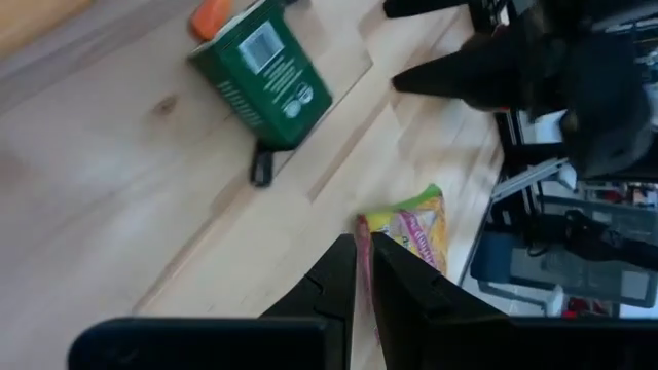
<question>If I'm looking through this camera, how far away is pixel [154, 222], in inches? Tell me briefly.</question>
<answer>I'd say 7.5 inches.</answer>
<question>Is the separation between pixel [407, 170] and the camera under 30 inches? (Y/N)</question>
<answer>Y</answer>
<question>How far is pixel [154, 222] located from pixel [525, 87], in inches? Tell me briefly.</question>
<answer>Roughly 8.3 inches in a straight line.</answer>
